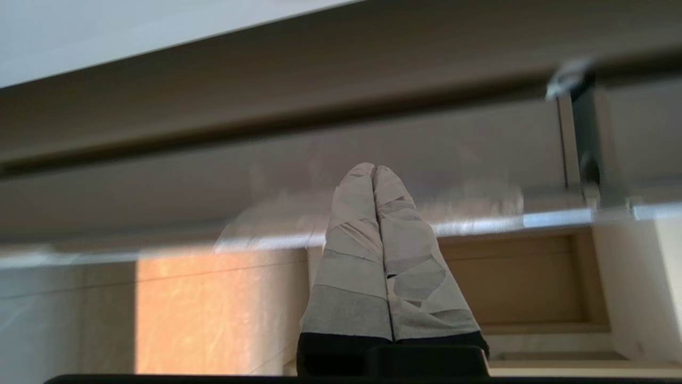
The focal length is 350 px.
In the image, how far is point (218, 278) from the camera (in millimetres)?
1792

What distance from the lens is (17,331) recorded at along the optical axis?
955mm

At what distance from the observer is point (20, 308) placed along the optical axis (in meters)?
0.968

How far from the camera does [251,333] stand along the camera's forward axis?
1911 mm

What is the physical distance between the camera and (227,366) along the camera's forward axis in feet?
5.799

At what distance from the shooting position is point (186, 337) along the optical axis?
5.049 ft

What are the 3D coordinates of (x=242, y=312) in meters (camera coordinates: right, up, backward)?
(-0.516, -0.630, -1.866)

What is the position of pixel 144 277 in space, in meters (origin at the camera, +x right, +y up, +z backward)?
(-0.766, -0.327, -1.377)

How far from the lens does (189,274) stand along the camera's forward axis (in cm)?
161.6

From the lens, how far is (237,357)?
73.33 inches

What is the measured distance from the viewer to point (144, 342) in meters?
1.327
